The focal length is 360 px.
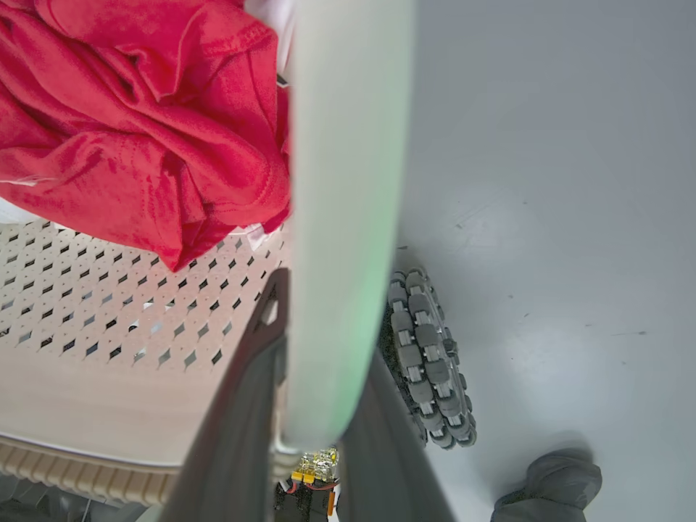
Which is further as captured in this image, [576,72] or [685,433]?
[685,433]

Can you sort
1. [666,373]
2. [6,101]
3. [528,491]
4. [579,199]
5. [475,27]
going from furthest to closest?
[528,491]
[666,373]
[579,199]
[475,27]
[6,101]

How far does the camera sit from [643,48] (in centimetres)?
37.1

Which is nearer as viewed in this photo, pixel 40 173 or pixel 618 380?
pixel 40 173

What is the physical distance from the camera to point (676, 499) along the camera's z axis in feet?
2.70

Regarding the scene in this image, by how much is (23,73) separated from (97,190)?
61 millimetres

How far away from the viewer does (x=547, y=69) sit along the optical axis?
0.38 meters

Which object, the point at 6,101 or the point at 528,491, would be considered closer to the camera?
the point at 6,101

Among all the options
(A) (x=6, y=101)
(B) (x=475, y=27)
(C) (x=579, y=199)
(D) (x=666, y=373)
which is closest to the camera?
(A) (x=6, y=101)

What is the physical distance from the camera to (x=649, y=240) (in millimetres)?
491

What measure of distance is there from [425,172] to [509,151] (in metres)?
0.09

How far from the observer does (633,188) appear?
449 millimetres

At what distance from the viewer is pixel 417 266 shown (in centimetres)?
52.7

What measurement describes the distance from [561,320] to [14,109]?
2.177 ft

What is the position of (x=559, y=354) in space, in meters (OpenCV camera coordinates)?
(0.337, 0.150, 0.621)

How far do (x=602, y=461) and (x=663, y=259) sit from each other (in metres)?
0.49

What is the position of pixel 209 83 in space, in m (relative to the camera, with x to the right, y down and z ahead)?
(-0.065, -0.083, 0.159)

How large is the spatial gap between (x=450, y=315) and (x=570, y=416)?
336 millimetres

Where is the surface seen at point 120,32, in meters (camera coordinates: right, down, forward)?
(-0.100, -0.102, 0.143)

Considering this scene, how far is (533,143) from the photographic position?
42.7 cm

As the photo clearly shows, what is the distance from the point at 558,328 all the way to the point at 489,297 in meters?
0.12

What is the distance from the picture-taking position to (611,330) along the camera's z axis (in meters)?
0.58

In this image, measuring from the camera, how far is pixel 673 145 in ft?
1.38
